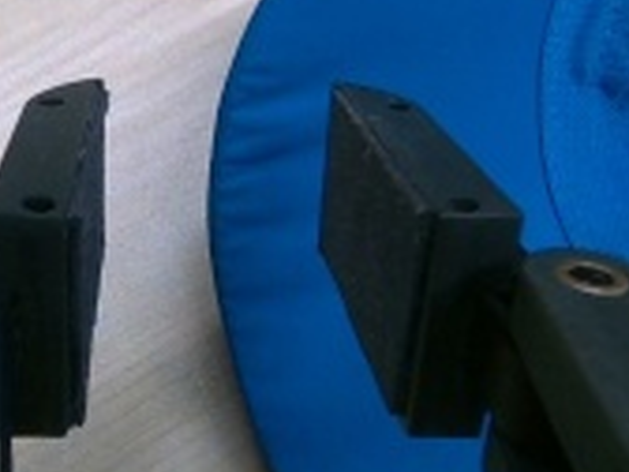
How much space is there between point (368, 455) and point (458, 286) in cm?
4.8

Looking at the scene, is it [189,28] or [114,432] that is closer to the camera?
[114,432]

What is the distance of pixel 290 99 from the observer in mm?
128

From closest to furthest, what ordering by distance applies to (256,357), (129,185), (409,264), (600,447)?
(600,447) → (409,264) → (256,357) → (129,185)

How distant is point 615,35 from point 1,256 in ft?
0.43

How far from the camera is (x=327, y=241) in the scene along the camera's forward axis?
11.0cm

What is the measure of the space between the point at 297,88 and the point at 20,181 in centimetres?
6.0

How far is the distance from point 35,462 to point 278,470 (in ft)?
0.12

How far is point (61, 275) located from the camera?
7.6 centimetres

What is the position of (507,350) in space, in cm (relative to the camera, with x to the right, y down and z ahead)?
(1.7, 1.0, 8.0)

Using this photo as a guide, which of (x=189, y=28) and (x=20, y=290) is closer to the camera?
(x=20, y=290)

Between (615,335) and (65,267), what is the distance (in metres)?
0.05

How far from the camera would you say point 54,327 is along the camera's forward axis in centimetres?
7.7

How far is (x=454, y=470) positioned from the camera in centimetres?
12.5

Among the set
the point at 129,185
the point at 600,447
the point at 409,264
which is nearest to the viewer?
the point at 600,447

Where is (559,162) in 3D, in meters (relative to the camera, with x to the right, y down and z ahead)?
(0.044, -0.014, 0.158)

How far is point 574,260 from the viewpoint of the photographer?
8.0 cm

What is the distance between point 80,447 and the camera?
0.13 metres

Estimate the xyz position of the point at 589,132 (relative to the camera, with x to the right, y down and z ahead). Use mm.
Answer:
(51, -20, 165)

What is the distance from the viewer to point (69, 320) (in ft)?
0.26

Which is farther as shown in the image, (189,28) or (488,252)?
(189,28)

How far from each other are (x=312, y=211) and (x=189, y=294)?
30mm

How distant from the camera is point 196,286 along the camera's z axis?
14.3cm
